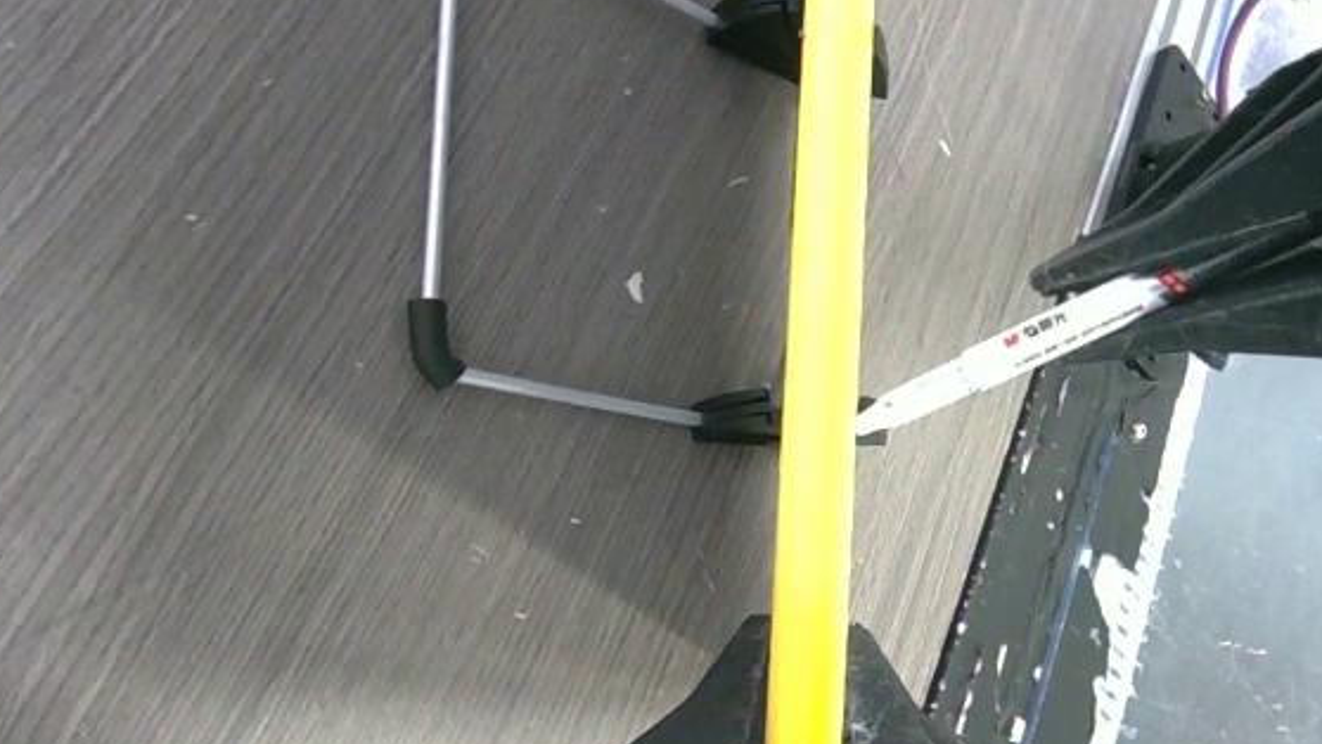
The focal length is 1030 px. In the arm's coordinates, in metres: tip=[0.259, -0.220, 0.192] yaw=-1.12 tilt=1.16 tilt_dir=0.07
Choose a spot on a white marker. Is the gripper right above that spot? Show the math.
White marker: pixel (1100, 311)
Spot straight below the gripper: (393, 654)
Offset right in the image ≈ 0.097 m
Offset up in the image ≈ 0.075 m
Image right, in the arm's axes = (cos(yaw), sin(yaw)) = (cos(-1.12), sin(-1.12)) = (0.436, -0.900)
Image up, in the arm's axes = (-sin(yaw), cos(yaw)) = (0.900, 0.436)
Move = offset right × image right + offset up × image up = 0.097 × (0.436, -0.900) + 0.075 × (0.900, 0.436) = (0.110, -0.055) m
New position = tip + move = (0.259, -0.220) + (0.110, -0.055) = (0.369, -0.275) m
Distance to move = √(0.110² + (-0.055)²) = 0.123 m
Lined up (within 0.02 m)? 0.123 ≥ 0.02, so no
